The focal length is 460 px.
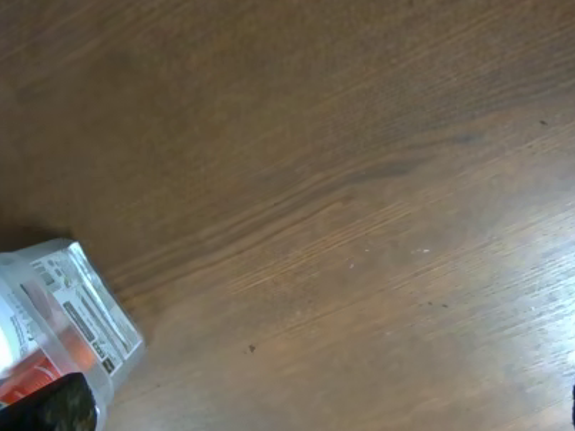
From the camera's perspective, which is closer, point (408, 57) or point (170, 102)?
point (408, 57)

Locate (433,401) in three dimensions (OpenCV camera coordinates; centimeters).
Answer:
(11.6, 14.9, 35.8)

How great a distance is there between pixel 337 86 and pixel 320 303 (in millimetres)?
160

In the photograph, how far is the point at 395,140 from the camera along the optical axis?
32.4cm

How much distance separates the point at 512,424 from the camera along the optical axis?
0.353 meters

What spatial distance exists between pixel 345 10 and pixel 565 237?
223 millimetres

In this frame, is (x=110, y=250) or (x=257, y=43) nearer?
(x=257, y=43)

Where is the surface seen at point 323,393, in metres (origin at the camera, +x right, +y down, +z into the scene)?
(0.029, 0.143, 0.367)

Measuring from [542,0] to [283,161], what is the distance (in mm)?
203

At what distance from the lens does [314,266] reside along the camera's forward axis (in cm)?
34.8

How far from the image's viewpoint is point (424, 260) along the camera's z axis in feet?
1.106

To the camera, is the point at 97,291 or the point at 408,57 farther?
the point at 97,291

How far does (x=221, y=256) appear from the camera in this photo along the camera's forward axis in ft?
1.165

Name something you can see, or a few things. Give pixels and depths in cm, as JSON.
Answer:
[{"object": "tub", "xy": [36, 266], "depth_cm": 30.2}]

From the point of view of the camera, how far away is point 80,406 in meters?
0.084

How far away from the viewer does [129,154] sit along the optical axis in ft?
1.143

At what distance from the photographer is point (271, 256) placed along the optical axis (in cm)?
35.0

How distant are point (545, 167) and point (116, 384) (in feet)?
1.104
